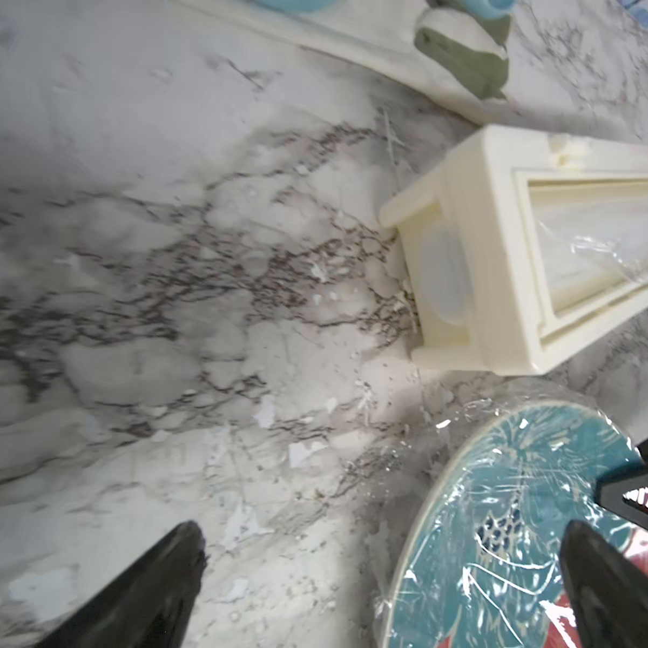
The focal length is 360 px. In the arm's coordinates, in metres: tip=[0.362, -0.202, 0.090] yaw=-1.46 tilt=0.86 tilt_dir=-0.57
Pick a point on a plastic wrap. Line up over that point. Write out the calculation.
Plastic wrap: at (473, 590)
Going straight down, the gripper lands at: (272, 481)
Gap right in the image ~ 0.109 m
Gap up in the image ~ -0.063 m
Image right, in the arm's axes = (cos(yaw), sin(yaw)) = (cos(-1.46), sin(-1.46)) = (0.111, -0.994)
Image up, in the arm's axes = (-sin(yaw), cos(yaw)) = (0.994, 0.111)
Move = gap right * image right + gap up * image up = 0.109 * (0.111, -0.994) + (-0.063) * (0.994, 0.111) = (-0.051, -0.115) m
Goal = tip + move = (0.362, -0.202) + (-0.051, -0.115) = (0.311, -0.317) m
Length of the move = sqrt((-0.051)**2 + (-0.115)**2) = 0.126 m
Lined up before moving (within 0.02 m)? 0.126 >= 0.02, so no
